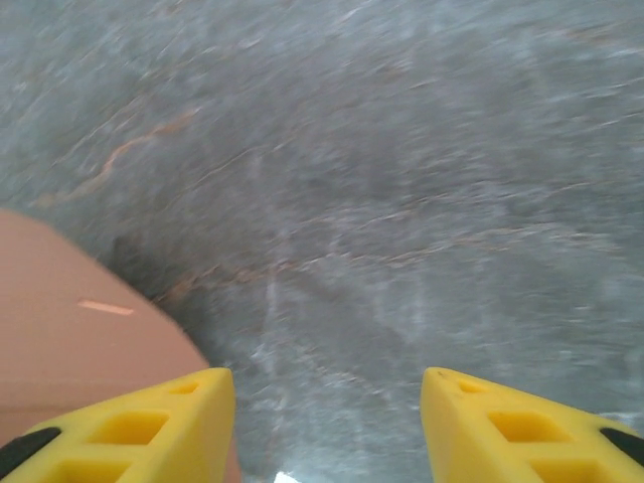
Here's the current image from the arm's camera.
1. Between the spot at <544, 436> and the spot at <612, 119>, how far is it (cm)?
around 11.4 cm
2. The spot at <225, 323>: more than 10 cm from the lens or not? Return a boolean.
true
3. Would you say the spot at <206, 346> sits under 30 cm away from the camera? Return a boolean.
true
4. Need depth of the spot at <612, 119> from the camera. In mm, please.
around 132 mm
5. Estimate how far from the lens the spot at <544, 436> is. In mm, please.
around 69 mm
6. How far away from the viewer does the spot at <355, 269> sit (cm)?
around 16.7 cm
